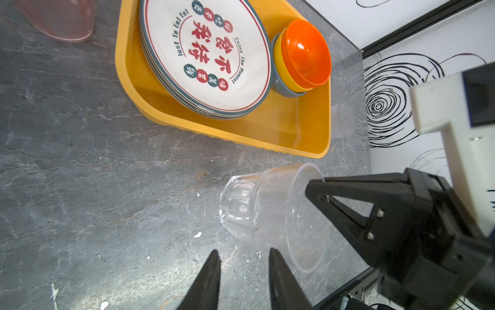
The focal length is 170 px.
Input: Given the location of the translucent pink cup at (62,18), what camera-frame translation (left/right, up/down, forward/back) would bring the plastic bin at (287,126) to it?
A) right: 12 in, down: 3 in and back: 7 in
B) left: 12 in, up: 3 in and back: 7 in
C) right: 12 in, up: 3 in and back: 7 in
D) left: 12 in, down: 3 in and back: 7 in
Output: B
Input: robot gripper, avoid the orange bowl at (305,47): which vertical image direction?
A) up
B) down
Output: B
Input: To bring the yellow bowl at (287,80) to the translucent pink cup, is the motion to the right or to the left in the image?
A) left
B) right
Output: A
Input: Compared to the translucent pink cup, does the orange bowl at (305,47) lie to the left or the right in this wrist-camera image?
A) right
B) left
Output: A
Input: The yellow bowl at (287,80) is the goal; which way does the translucent pink cup move relative to the camera: farther or closer?
A) closer
B) farther
Output: B
